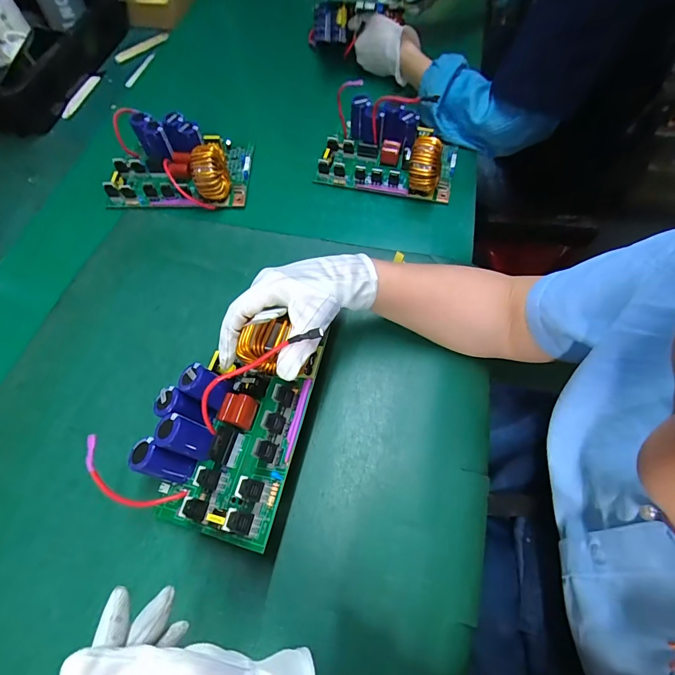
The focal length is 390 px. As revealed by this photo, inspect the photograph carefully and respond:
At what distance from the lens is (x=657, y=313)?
0.26 m

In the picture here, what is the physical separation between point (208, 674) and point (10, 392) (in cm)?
35.8

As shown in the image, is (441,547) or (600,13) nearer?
(441,547)

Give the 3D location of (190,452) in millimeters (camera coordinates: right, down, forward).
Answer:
(-132, 103, 347)

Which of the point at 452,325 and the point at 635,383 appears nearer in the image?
the point at 635,383

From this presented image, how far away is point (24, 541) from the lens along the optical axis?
13.81 inches

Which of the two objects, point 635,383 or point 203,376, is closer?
point 635,383

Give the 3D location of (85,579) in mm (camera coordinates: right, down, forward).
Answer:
(-220, 211, 338)

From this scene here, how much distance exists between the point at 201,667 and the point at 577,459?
0.32 meters

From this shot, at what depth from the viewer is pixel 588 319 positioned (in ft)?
1.05

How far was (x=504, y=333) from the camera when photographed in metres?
0.40

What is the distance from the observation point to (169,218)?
1.726ft

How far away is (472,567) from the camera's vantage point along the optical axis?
338 mm

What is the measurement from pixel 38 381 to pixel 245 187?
346mm

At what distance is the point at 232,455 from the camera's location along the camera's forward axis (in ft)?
1.13

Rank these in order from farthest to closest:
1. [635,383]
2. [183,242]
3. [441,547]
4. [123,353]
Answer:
[183,242], [123,353], [441,547], [635,383]

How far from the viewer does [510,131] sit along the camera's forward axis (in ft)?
1.77

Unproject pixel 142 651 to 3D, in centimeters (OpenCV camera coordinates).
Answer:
(-10.4, 16.7, 20.6)

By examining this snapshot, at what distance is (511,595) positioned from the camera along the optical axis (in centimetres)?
39.6

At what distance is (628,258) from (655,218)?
1.49 metres

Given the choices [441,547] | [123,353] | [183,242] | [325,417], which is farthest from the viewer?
[183,242]

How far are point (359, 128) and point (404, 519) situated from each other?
21.56 inches

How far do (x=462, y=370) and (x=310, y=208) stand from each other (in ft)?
0.99
